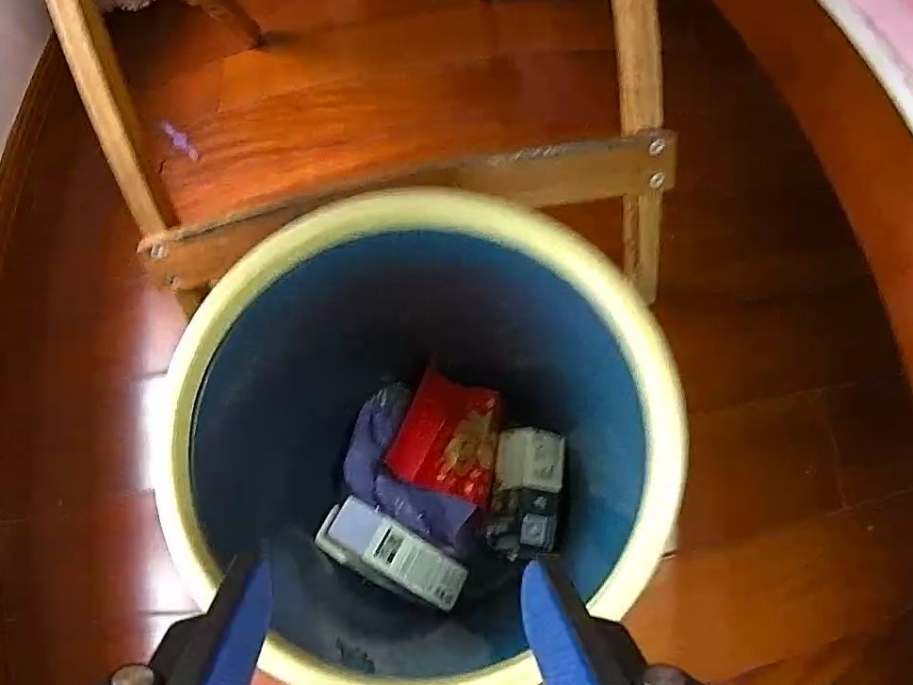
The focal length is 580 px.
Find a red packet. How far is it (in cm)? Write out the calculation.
Position in the image: (447, 437)
Endpoints: (431, 490), (466, 387)
Size in pixels = √((466 − 431)² + (490 − 387)²) = 109 px
Physical size ≈ 8.5 cm
Distance = focal length × physical size ÷ size in pixels = 580 × 8.5 ÷ 109 = 45.2 cm
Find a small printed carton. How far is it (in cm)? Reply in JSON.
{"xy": [526, 490], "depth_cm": 39.4}
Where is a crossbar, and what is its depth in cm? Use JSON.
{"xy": [532, 177], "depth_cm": 38.1}
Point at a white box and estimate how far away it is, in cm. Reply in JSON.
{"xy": [394, 557], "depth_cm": 41.3}
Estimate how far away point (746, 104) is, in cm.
54.3
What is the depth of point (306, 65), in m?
0.643
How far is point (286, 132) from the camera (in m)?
0.616
